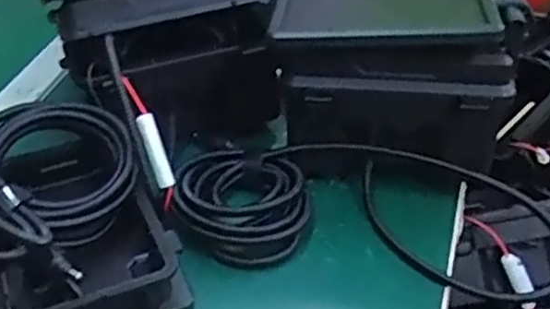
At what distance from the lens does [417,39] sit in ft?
1.643

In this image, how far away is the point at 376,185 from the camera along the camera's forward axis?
588 mm

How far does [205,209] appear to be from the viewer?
52.4 centimetres

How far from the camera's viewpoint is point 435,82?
1.706ft

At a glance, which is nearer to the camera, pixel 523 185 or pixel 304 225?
pixel 304 225

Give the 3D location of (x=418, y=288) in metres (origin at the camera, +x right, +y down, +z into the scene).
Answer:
(0.101, 0.094, 0.511)

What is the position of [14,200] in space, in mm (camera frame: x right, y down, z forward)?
(-174, 31, 480)

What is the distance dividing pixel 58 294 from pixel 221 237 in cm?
11.9

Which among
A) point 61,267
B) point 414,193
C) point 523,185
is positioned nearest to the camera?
point 61,267

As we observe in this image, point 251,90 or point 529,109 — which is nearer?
point 251,90

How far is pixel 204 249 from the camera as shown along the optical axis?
1.741ft

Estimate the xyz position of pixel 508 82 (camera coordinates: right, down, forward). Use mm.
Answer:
(168, -52, 519)

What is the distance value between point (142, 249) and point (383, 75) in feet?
0.700

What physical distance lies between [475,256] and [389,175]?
137 mm

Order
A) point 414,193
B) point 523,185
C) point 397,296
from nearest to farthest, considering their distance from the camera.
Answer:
point 397,296
point 414,193
point 523,185

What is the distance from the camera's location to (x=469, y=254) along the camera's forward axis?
0.655 meters

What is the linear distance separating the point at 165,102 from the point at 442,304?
0.277 metres

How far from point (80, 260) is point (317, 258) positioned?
0.171m

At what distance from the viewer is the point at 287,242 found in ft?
1.751

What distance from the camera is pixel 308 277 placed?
523 mm

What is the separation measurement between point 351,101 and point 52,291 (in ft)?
0.815

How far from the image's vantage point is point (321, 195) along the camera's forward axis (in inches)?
22.91

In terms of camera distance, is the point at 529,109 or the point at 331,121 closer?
the point at 331,121
